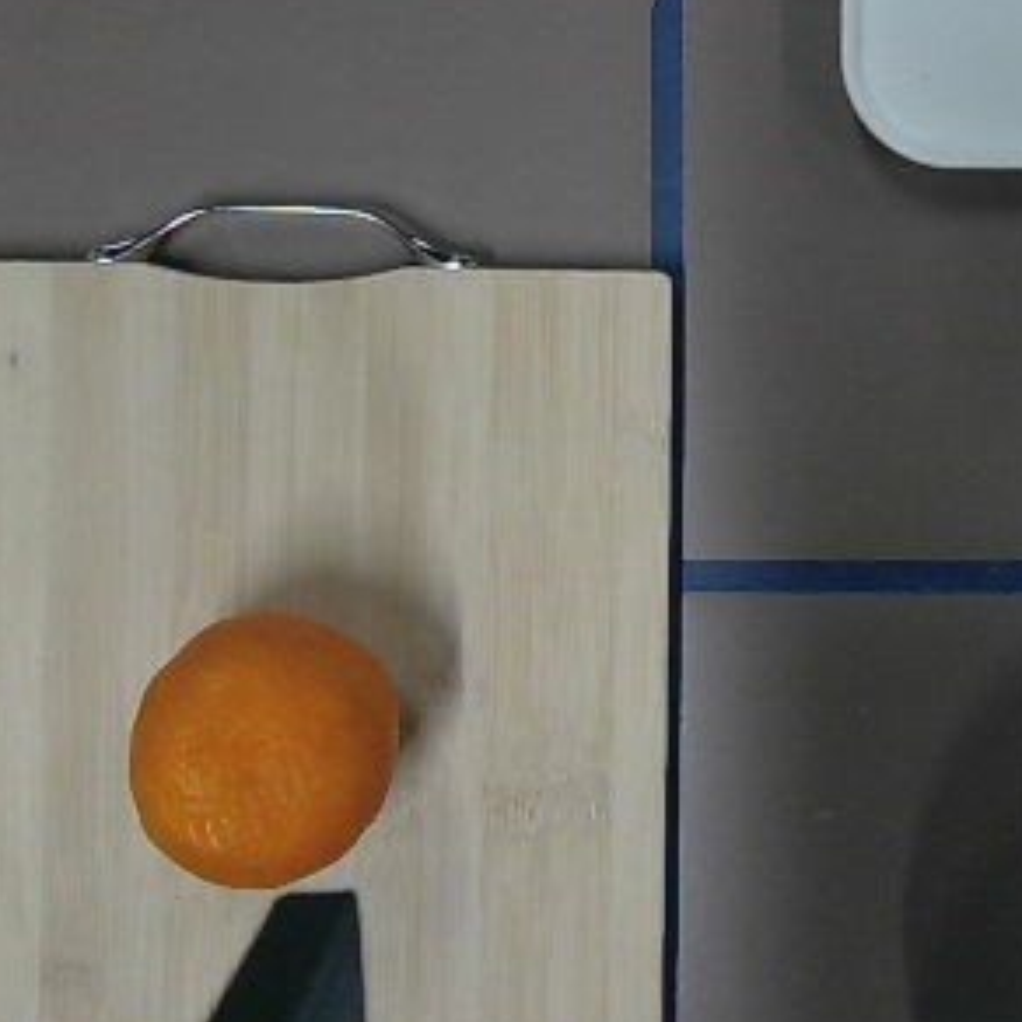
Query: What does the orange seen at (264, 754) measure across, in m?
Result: 0.070 metres
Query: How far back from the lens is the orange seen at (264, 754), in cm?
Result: I'd say 42.4 centimetres.
